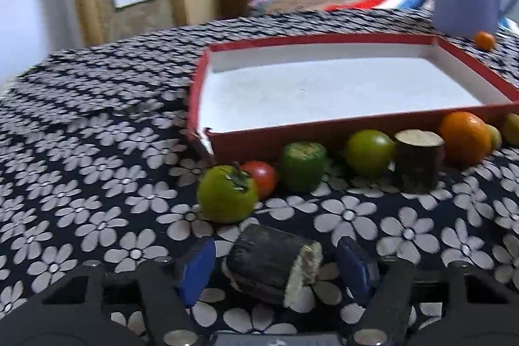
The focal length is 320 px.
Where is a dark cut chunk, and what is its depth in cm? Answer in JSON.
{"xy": [270, 269], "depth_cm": 13.3}
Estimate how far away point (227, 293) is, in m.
0.15
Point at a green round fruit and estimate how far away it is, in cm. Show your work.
Pixel: (370, 153)
Edges: (357, 175), (379, 131)
Size in the image = √((379 − 357)² + (175 − 131)²) = 49 px
True size ≈ 3.4 cm
Depth = focal length × true size / size in the image = 320 × 3.4 / 49 = 22.2 cm
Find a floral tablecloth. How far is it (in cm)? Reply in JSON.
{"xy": [63, 180], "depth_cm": 23.8}
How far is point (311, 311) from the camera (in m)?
0.14
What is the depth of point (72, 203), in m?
0.21
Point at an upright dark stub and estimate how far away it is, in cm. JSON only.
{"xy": [418, 158], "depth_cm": 19.1}
